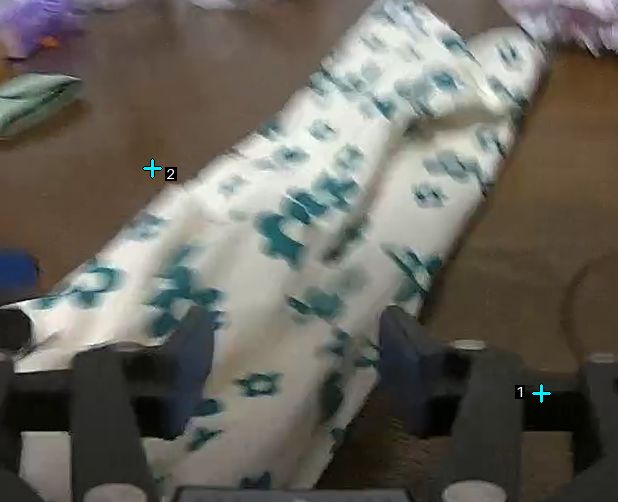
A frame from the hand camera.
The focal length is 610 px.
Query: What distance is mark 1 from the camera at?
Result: 8.6cm
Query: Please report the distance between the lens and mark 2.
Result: 40.2cm
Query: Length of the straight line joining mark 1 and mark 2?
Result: 35.4cm
